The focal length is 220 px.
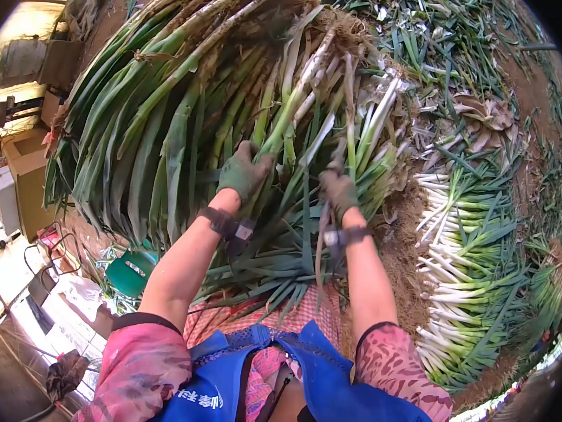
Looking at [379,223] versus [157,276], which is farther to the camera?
[379,223]

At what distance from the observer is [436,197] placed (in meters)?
0.929

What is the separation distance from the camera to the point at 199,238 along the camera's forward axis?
1.034 ft

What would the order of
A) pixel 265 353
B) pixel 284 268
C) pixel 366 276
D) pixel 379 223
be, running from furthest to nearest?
1. pixel 379 223
2. pixel 284 268
3. pixel 366 276
4. pixel 265 353

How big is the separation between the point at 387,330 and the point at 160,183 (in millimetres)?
503

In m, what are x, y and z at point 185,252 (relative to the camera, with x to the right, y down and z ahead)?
(-0.142, 0.061, 0.296)

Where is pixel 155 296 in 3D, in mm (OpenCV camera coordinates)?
(-177, 121, 252)

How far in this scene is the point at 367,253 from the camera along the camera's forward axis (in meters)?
0.390

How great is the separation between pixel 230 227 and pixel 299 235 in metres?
0.250

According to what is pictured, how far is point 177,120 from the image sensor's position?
13.89 inches

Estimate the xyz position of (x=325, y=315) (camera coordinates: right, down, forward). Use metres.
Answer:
(0.133, 0.302, 0.566)

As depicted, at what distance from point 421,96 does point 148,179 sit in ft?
3.909

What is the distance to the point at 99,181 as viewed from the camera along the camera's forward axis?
36.2 centimetres

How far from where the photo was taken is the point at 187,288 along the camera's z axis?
0.971ft

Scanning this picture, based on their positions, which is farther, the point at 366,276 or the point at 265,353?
the point at 366,276

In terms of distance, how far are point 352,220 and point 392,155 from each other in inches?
15.81

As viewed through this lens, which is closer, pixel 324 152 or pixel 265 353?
pixel 265 353

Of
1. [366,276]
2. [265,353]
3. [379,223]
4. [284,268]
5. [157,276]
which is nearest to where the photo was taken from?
[265,353]

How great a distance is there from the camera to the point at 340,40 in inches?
16.34

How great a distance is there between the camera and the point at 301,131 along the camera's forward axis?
1.745 feet

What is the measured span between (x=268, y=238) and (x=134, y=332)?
0.417m

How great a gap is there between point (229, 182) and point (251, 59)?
1.058 feet

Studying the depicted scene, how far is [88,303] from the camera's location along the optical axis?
1.328 meters
